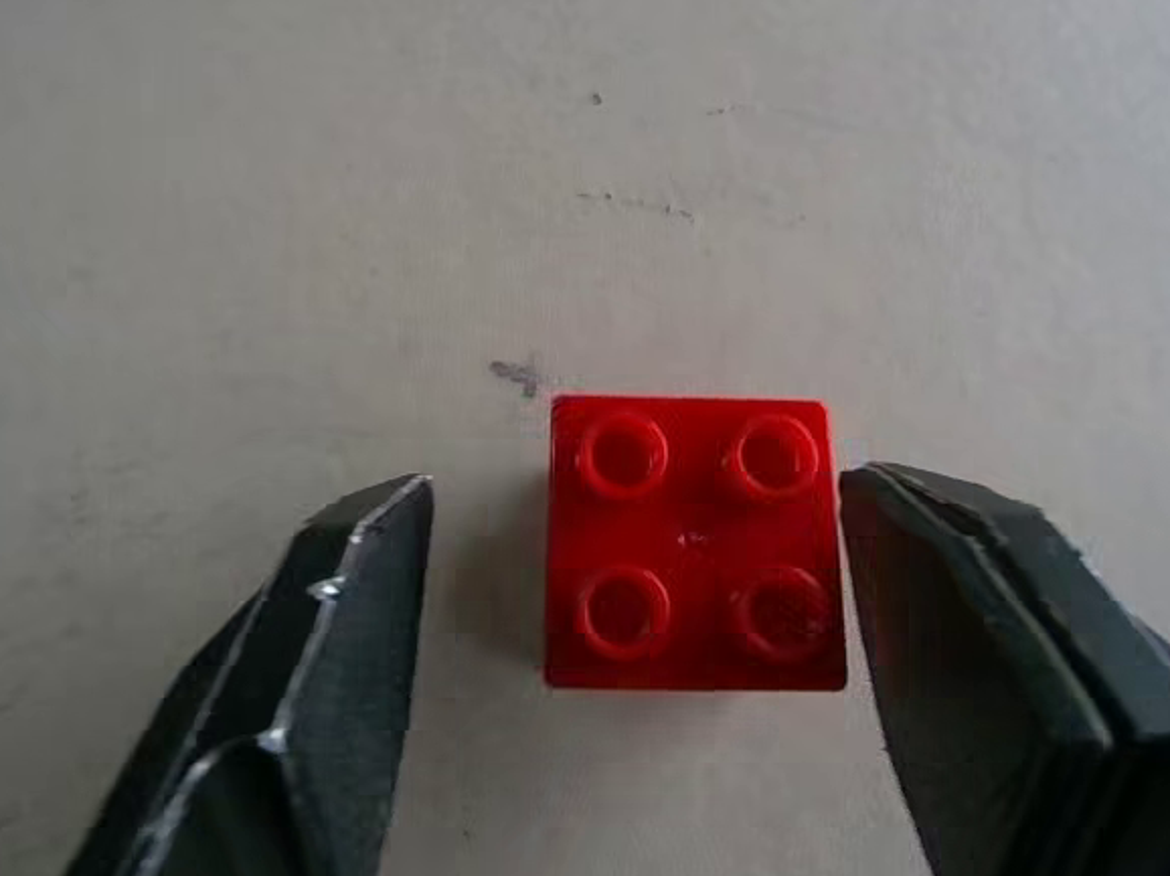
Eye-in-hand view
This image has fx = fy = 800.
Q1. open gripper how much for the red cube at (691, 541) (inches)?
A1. 1.4 inches

